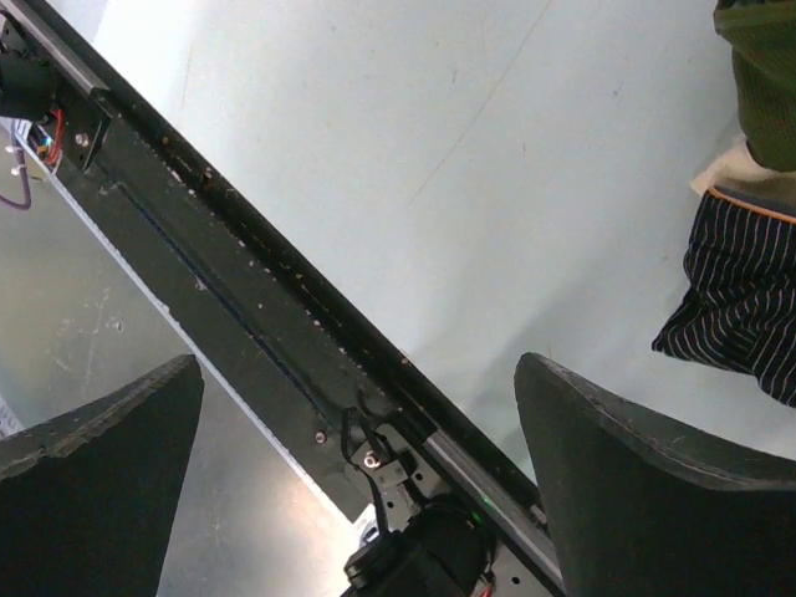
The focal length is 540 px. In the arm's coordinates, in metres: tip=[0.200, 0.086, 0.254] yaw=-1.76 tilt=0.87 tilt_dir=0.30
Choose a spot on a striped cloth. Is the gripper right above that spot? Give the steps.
Striped cloth: at (776, 320)
Spot straight below the gripper: (534, 280)
Gap right in the image ≈ 0.127 m
Gap up in the image ≈ -0.007 m
Image right, in the arm's axes = (cos(yaw), sin(yaw)) = (cos(-1.76), sin(-1.76)) = (-0.188, -0.982)
Image up, in the arm's axes = (-sin(yaw), cos(yaw)) = (0.982, -0.188)
Move = gap right × image right + gap up × image up = 0.127 × (-0.188, -0.982) + (-0.007) × (0.982, -0.188) = (-0.031, -0.123) m
New position = tip + move = (0.200, 0.086) + (-0.031, -0.123) = (0.169, -0.037) m
Distance to move = √((-0.031)² + (-0.123)²) = 0.127 m
Lined up (within 0.02 m)? 0.127 ≥ 0.02, so no
